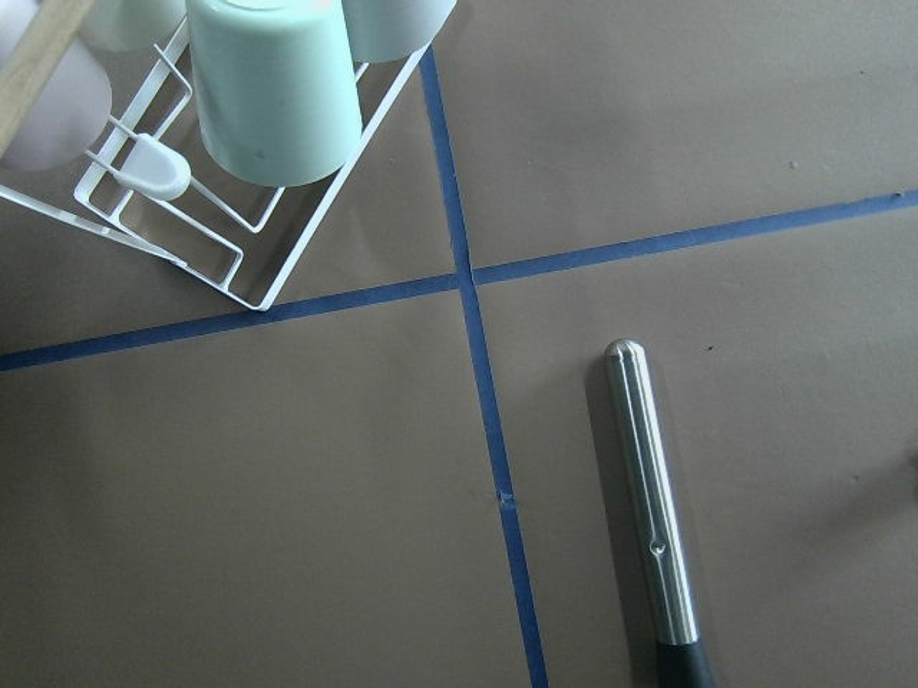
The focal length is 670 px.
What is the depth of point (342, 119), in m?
0.298
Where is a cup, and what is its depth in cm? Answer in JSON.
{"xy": [276, 89], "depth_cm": 26.9}
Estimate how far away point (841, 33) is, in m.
0.403
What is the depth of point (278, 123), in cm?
28.1
